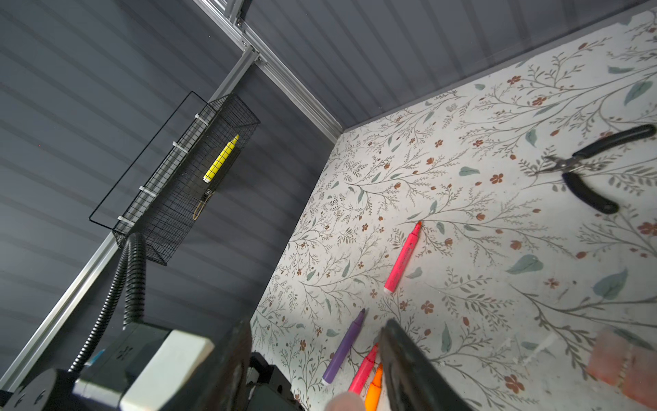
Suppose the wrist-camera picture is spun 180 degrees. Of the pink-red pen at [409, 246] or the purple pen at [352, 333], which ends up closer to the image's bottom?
the pink-red pen
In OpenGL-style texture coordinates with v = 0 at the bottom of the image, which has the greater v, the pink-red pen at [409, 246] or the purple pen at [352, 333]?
the pink-red pen
